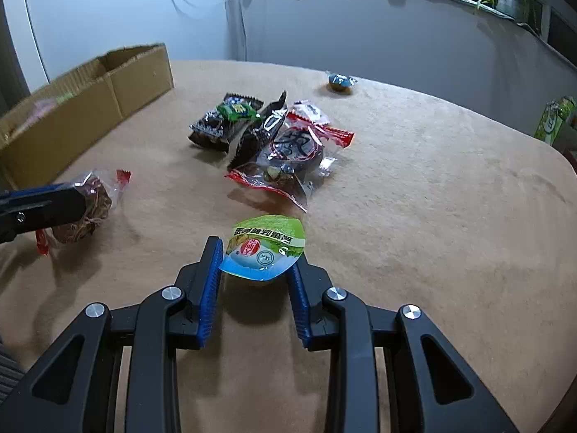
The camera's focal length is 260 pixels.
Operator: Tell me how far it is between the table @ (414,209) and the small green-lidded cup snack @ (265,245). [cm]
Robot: 11.5
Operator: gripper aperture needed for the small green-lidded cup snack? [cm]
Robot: 3.2
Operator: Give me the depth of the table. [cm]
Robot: 14.9
